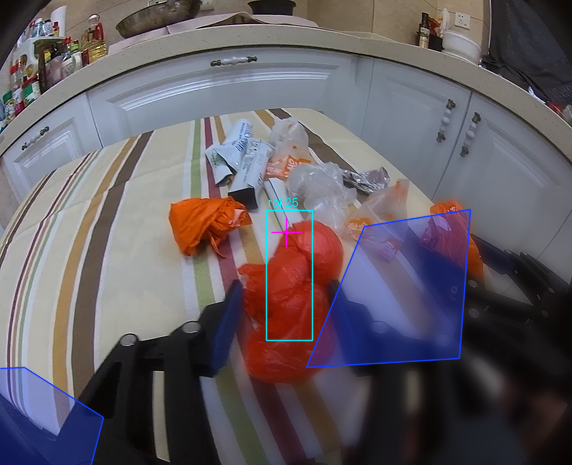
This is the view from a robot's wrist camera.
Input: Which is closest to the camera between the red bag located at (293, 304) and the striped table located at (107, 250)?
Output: the red bag
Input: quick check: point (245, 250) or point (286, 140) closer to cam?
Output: point (245, 250)
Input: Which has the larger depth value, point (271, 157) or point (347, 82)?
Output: point (347, 82)
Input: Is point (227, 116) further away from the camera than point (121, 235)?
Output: yes
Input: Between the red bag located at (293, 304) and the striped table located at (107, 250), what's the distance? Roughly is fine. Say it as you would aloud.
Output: one hundred eighty-five millimetres
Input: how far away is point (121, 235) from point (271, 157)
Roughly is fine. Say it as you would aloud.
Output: one hundred seventy-nine millimetres
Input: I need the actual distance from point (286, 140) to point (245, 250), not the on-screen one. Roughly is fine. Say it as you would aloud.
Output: one hundred thirty-two millimetres
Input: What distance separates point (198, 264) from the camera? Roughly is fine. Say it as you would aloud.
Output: one hundred fifty-six millimetres
